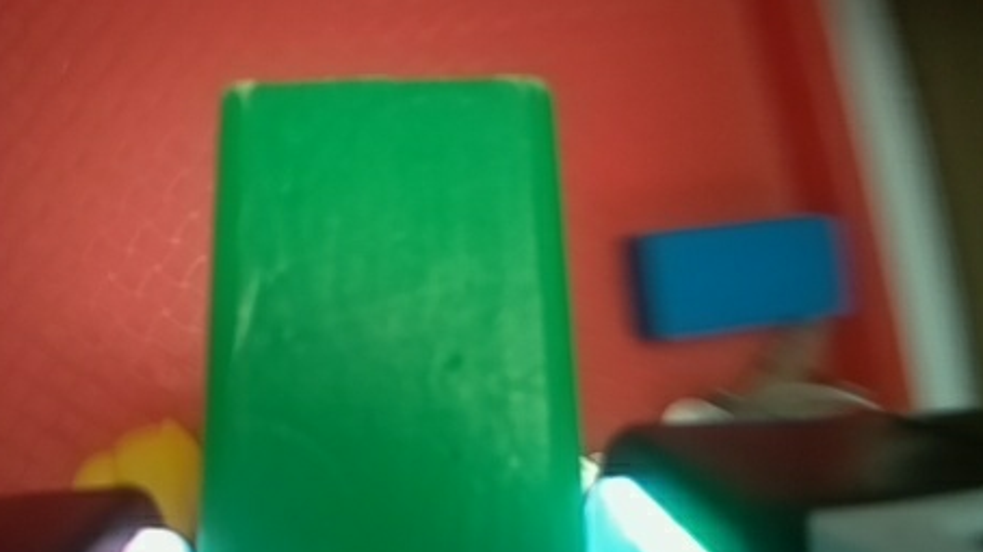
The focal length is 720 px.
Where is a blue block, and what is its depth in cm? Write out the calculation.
Position in the image: (748, 273)
Endpoints: (733, 226), (745, 327)
Apparent size = √((745 − 733)² + (327 − 226)²) = 102 px
True size ≈ 2.9 cm
Depth = focal length × true size ÷ apparent size = 720 × 2.9 ÷ 102 = 20.5 cm
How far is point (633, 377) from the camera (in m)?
0.20
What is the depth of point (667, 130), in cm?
21.4
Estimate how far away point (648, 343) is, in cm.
20.5
